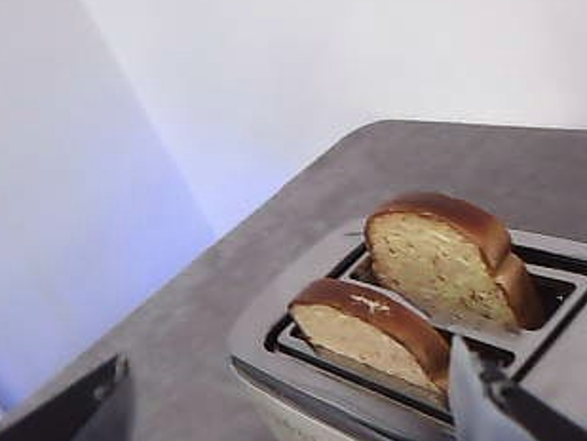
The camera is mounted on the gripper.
- breadth of the bread @ (x=441, y=251): 6.8 centimetres
